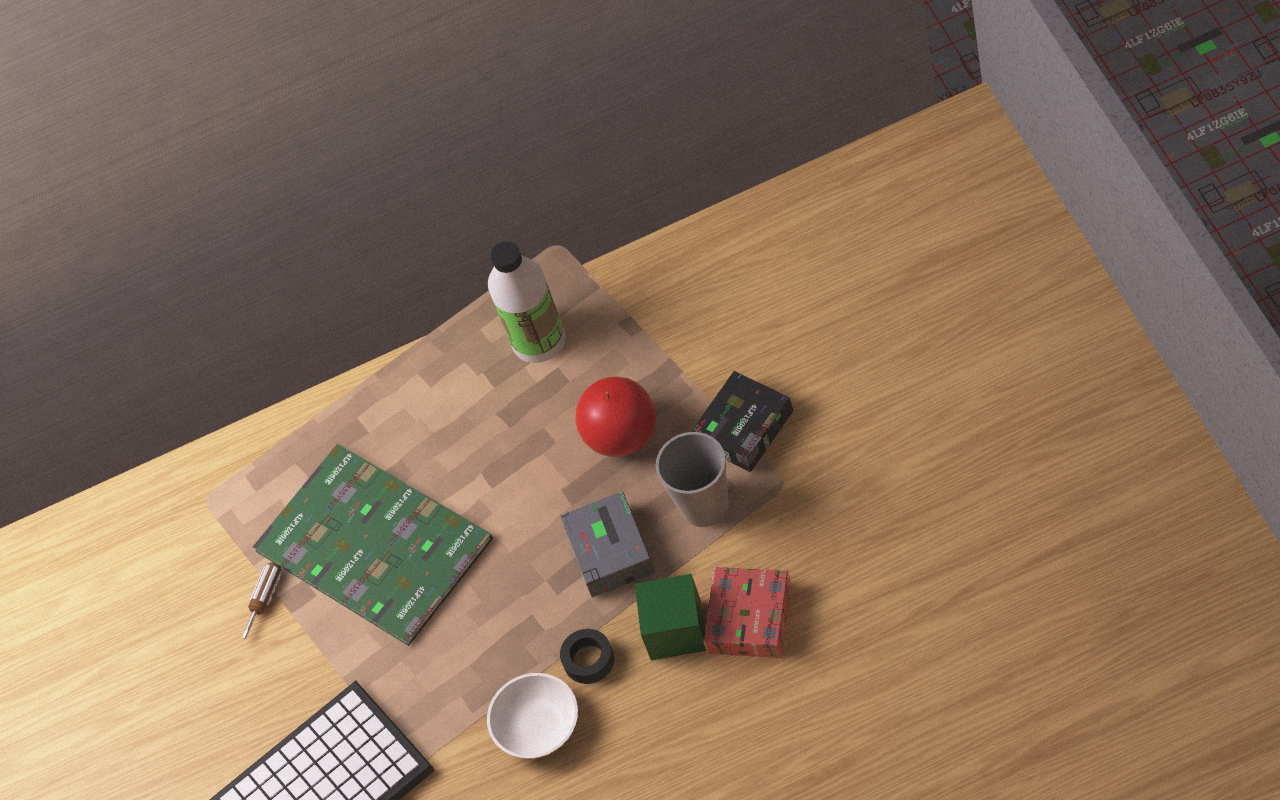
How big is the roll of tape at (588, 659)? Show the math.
True size: about 5.7 cm
Edge pixels: (575, 631), (599, 680)
Apparent size = sqrt((599 - 575)^2 + (680 - 631)^2) = 55 px
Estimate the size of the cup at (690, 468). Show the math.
True size: about 9.5 cm
Edge pixels: (688, 432), (695, 525)
Apparent size = sqrt((695 - 688)^2 + (525 - 432)^2) = 93 px
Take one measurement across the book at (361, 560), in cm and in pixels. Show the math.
True size: about 14.5 cm
Edge pixels: (336, 601), (408, 485)
Apparent size = sqrt((408 - 336)^2 + (601 - 485)^2) = 137 px
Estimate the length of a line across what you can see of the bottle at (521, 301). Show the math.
True size: about 5.8 cm
Edge pixels: (497, 311), (549, 291)
Apparent size = sqrt((549 - 497)^2 + (311 - 291)^2) = 56 px
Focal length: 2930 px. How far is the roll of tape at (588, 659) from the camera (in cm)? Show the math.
Distance = focal length * true size / apparent size = 2930 * 5.7 / 55 = 303.7 cm
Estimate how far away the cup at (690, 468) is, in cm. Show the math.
Distance = focal length * true size / apparent size = 2930 * 9.5 / 93 = 299.3 cm
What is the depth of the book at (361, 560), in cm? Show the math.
Distance = focal length * true size / apparent size = 2930 * 14.5 / 137 = 310.1 cm
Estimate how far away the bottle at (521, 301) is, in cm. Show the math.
Distance = focal length * true size / apparent size = 2930 * 5.8 / 56 = 303.5 cm
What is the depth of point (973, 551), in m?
2.91
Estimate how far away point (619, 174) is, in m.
3.45
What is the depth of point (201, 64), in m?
3.03
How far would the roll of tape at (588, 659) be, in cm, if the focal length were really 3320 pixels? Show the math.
Distance = focal length * true size / apparent size = 3320 * 5.7 / 55 = 344.1 cm
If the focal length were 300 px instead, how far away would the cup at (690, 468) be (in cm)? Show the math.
Distance = focal length * true size / apparent size = 300 * 9.5 / 93 = 30.6 cm
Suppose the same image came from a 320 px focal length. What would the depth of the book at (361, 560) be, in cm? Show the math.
Distance = focal length * true size / apparent size = 320 * 14.5 / 137 = 33.9 cm
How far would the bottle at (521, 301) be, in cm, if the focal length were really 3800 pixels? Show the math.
Distance = focal length * true size / apparent size = 3800 * 5.8 / 56 = 393.6 cm
